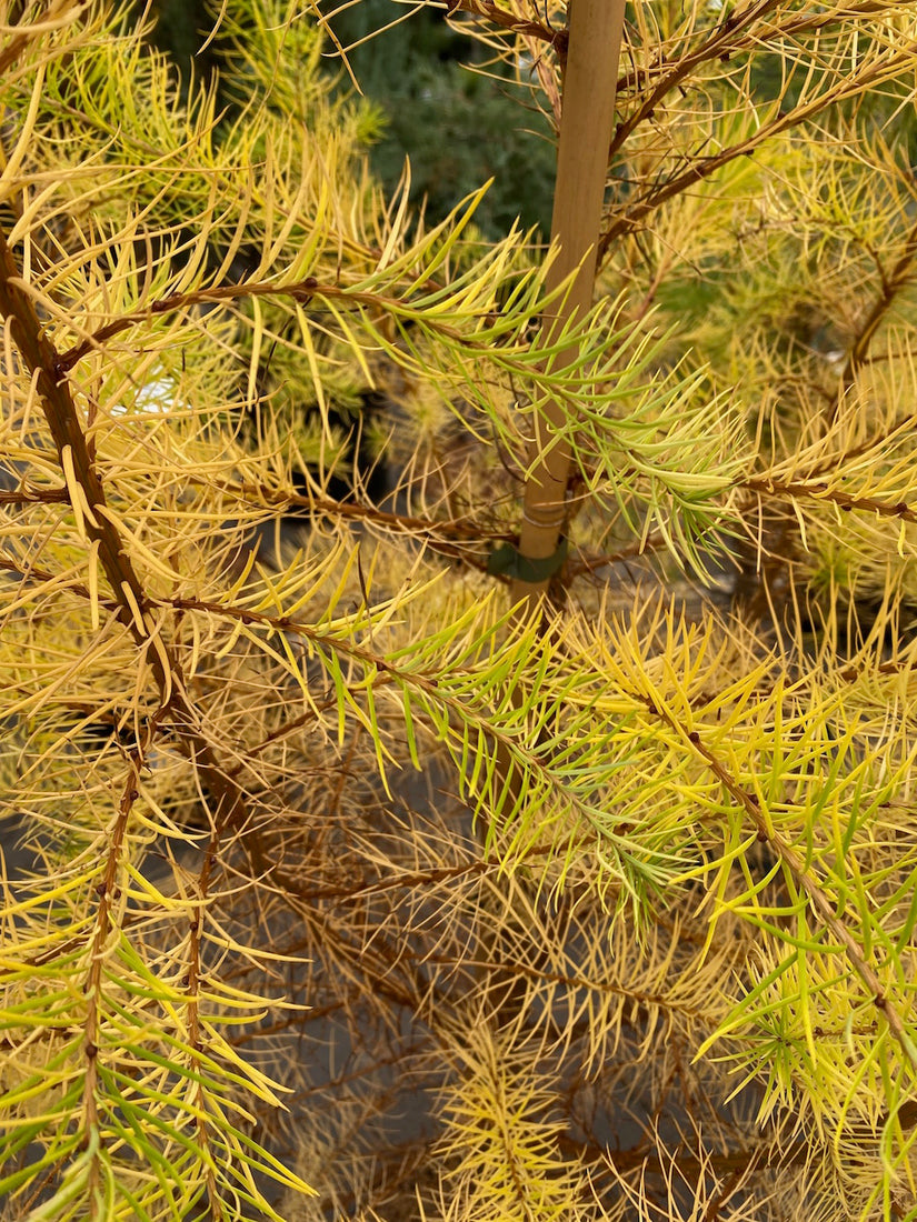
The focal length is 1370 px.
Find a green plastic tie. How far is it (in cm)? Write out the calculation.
Position in the image: (525, 563)
Opposite edges: (487, 563), (562, 563)
Size in pixels = 562 - 487 = 75 px
Physical size ≈ 2.9 cm
Distance from the camera = focal length × physical size / size in pixels = 1370 × 2.9 / 75 = 53.0 cm
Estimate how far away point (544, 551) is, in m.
0.521
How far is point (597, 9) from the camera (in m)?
0.417
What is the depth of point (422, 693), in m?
0.401
